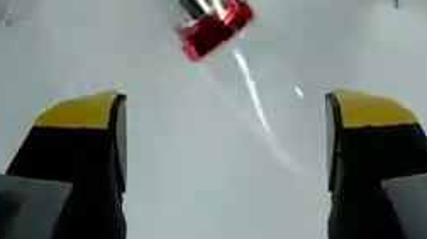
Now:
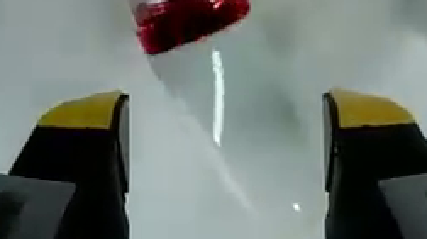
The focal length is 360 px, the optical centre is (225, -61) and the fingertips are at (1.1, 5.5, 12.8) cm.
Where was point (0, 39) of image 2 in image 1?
[72, 88]
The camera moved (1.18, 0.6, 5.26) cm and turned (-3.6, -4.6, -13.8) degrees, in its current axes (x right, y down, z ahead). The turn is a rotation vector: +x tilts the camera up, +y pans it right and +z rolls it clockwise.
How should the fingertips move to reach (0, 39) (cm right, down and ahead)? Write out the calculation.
Match in image 1: (72, 88)
Lens distortion: too large to triangulate
Depth ≈ 13.5 cm
Right of the camera ≈ -10.2 cm
Down from the camera ≈ 4.6 cm
From the fingertips = (right, down, depth) − fingertips = (-10.2, 4.6, 13.5) − (1.1, 5.5, 12.8) = (-11.3, -0.9, 0.7) cm
Between the fingers? no
